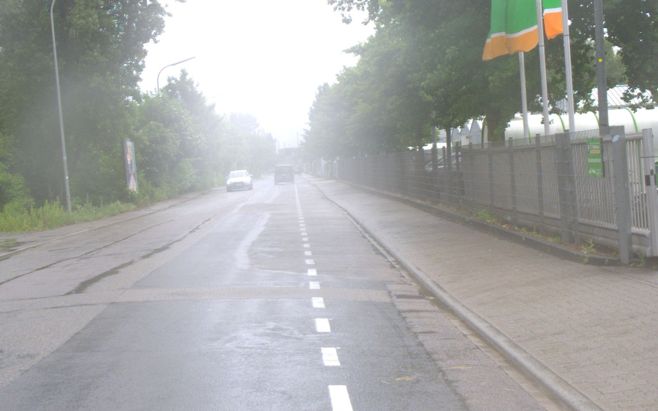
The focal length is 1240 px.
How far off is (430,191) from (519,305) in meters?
25.9

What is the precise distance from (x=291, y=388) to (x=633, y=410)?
234 cm

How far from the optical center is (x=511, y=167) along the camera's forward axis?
935 inches

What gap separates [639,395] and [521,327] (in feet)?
11.7

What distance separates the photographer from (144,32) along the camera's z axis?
204 feet

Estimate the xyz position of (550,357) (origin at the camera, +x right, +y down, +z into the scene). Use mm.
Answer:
(1798, 1225, 10094)

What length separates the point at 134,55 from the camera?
61250 mm

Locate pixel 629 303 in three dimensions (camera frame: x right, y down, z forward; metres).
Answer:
(2.99, 0.98, 12.41)

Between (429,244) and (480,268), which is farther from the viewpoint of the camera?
(429,244)

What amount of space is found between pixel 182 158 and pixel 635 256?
64046 millimetres

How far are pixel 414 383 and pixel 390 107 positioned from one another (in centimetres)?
3523

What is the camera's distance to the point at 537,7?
75.1 feet

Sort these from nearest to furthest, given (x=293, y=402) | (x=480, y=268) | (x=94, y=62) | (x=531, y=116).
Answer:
1. (x=293, y=402)
2. (x=480, y=268)
3. (x=531, y=116)
4. (x=94, y=62)

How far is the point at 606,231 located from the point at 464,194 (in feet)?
48.5

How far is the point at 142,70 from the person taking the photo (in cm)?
6406

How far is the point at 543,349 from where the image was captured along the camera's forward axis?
34.5 feet

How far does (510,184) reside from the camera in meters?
23.9

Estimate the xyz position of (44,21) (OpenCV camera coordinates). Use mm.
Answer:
(-13580, -8748, 59203)

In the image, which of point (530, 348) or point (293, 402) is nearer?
point (293, 402)

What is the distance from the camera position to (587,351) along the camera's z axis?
10.2 metres

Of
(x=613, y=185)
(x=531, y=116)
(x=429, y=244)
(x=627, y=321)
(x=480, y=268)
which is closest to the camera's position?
(x=627, y=321)

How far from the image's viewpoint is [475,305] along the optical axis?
14291mm

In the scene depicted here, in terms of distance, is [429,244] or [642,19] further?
[642,19]
